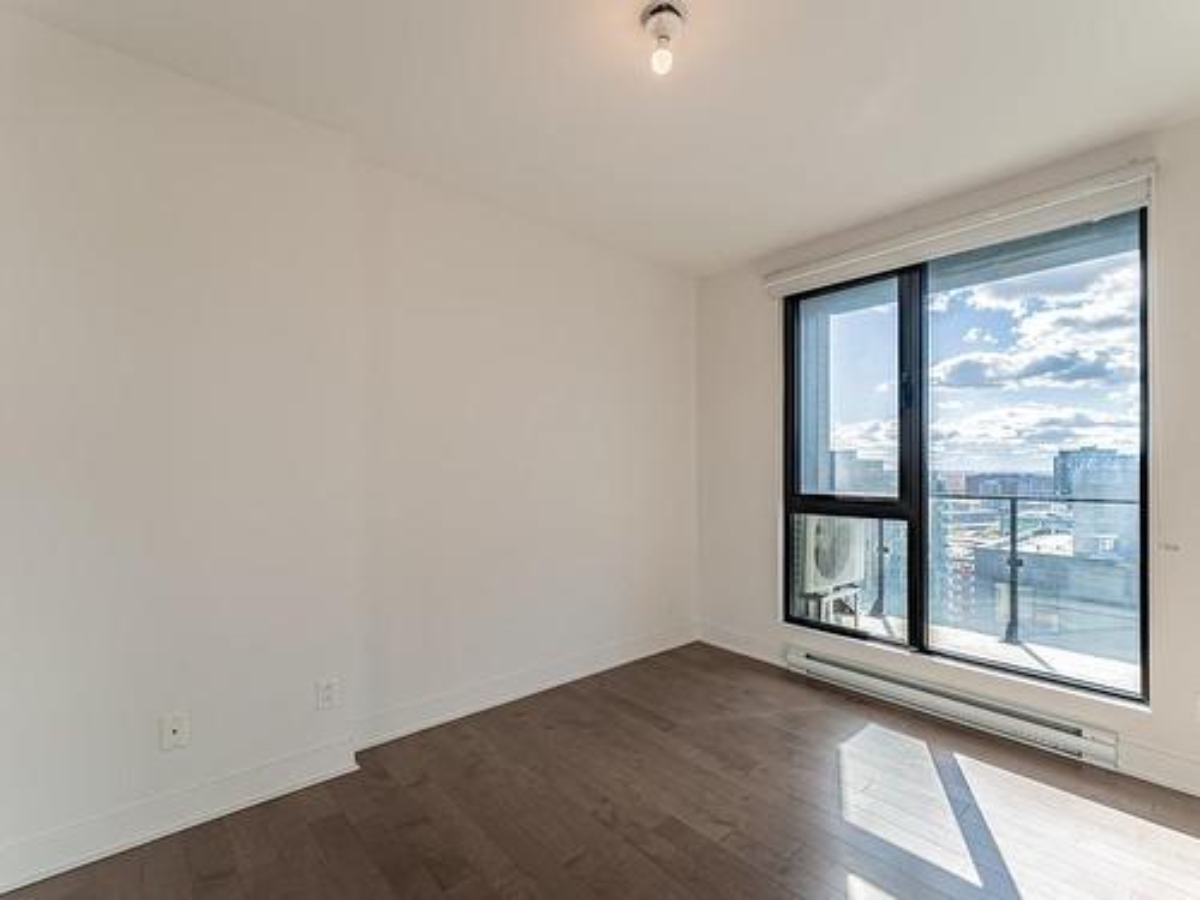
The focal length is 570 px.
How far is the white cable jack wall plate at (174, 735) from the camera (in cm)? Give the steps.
Edges: (174, 714), (174, 750)
Real size ≈ 12.5 cm
Apparent size = 750 − 714 = 36 px
Distance from the camera = focal length × real size / apparent size = 570 × 12.5 / 36 = 197.9 cm
